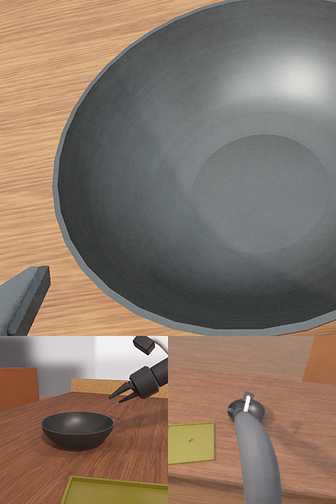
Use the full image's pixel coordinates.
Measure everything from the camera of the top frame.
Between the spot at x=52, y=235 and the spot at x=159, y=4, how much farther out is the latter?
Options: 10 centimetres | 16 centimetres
10 centimetres
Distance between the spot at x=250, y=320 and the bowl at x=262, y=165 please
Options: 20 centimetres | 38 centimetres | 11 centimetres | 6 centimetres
11 centimetres
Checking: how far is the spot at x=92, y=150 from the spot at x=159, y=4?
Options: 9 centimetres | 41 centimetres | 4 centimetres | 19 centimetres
19 centimetres
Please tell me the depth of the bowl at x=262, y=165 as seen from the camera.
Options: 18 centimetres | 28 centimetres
28 centimetres
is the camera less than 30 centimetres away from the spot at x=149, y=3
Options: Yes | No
No
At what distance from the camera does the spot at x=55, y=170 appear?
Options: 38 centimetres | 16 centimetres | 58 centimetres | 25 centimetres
25 centimetres
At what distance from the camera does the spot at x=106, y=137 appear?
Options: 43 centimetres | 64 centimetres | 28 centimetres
28 centimetres
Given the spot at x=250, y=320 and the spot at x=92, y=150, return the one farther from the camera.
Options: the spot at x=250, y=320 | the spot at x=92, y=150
the spot at x=92, y=150
